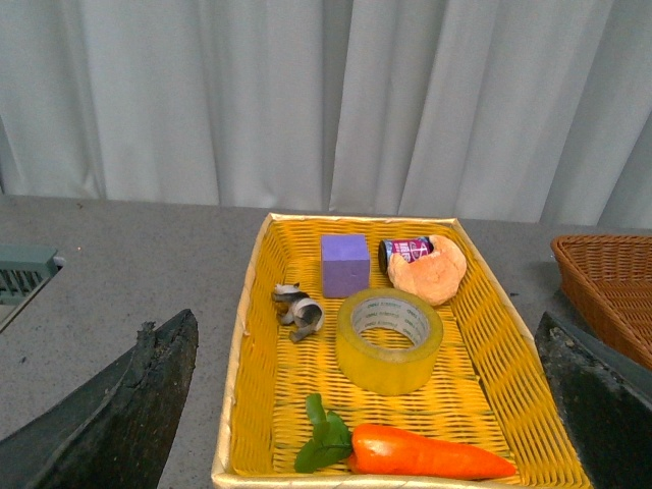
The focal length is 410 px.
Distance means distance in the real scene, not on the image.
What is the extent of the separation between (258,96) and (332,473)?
529 mm

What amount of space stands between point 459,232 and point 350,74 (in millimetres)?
274

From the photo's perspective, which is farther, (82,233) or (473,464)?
(82,233)

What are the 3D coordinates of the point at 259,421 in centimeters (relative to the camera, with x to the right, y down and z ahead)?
(-5.6, 14.5, 34.4)

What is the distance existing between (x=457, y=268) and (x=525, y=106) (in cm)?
31.7

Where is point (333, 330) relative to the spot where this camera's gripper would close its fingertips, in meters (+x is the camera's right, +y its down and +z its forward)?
(-0.001, 0.076, 0.376)

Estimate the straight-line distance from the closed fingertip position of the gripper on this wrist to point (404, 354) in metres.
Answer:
0.303

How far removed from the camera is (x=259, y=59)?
59.9 cm

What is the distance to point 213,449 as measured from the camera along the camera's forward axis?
356 mm

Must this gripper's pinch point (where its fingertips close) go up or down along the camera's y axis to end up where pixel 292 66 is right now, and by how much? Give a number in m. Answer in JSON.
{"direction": "up", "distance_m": 0.288}

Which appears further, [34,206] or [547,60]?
[34,206]

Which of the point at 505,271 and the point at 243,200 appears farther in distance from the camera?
the point at 243,200

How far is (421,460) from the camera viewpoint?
12.67 inches

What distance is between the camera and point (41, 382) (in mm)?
406

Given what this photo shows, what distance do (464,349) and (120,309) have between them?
16.35 inches

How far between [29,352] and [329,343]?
1.074 ft

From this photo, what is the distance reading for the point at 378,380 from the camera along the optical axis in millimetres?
395

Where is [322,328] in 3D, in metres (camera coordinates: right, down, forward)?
(-0.004, 0.092, 0.480)

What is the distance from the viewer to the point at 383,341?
469mm

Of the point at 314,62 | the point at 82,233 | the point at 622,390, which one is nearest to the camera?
the point at 622,390

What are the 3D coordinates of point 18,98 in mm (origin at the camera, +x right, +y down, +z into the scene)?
(-480, -238, 630)

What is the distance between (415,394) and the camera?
40.9 centimetres

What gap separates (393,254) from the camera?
0.533 m

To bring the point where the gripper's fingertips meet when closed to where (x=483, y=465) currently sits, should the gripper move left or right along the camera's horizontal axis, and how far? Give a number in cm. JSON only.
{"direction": "right", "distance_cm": 12.0}

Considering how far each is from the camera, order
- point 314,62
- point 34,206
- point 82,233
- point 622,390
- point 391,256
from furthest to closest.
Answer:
1. point 34,206
2. point 82,233
3. point 314,62
4. point 391,256
5. point 622,390

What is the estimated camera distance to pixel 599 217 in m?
0.746

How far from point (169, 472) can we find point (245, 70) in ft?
1.748
